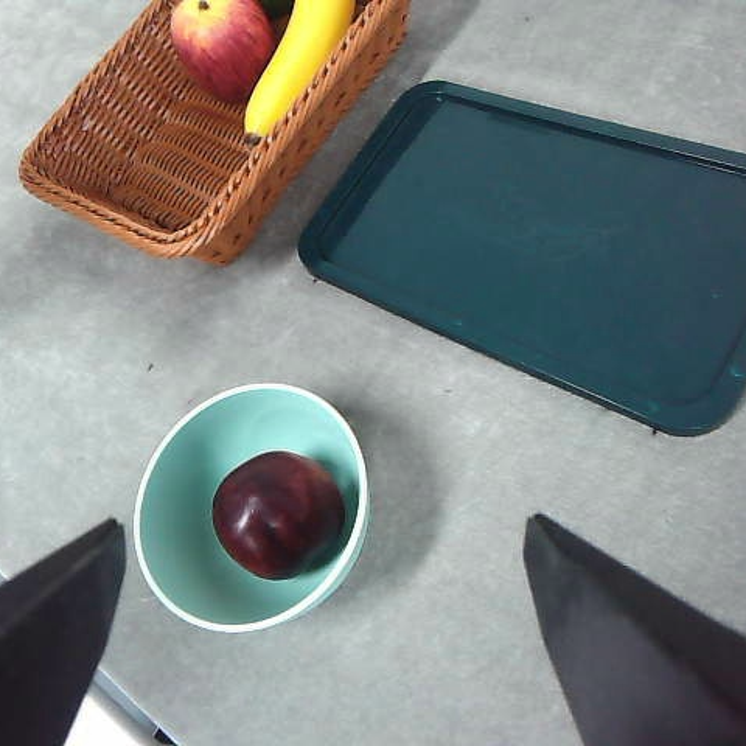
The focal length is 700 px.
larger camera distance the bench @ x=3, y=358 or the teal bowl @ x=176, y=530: bench
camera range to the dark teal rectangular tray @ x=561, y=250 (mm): 396
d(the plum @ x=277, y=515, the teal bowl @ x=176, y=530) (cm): 7
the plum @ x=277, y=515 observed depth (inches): 12
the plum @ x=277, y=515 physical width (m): 0.06
